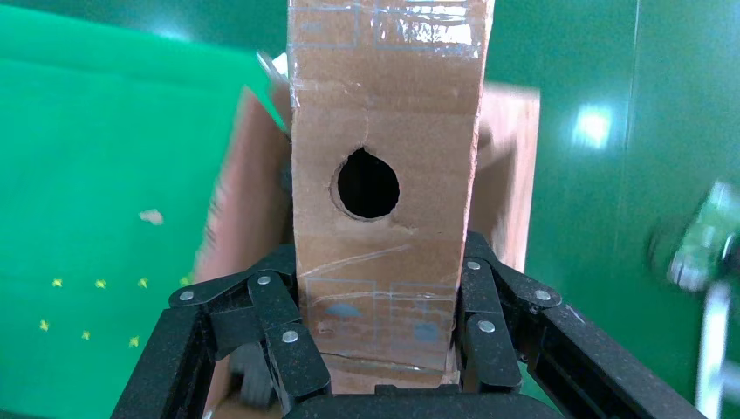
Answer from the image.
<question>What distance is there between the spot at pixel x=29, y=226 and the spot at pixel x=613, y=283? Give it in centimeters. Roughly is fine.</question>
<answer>roughly 88 cm</answer>
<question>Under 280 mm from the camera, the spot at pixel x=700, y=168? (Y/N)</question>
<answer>N</answer>
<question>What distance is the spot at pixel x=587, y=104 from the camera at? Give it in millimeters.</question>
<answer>roughly 576 mm</answer>
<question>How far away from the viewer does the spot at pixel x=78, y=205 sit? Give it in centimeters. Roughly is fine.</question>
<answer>roughly 56 cm</answer>
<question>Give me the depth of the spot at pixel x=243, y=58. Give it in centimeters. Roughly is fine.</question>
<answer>roughly 57 cm</answer>
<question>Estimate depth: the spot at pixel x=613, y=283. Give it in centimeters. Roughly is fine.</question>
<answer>roughly 57 cm</answer>
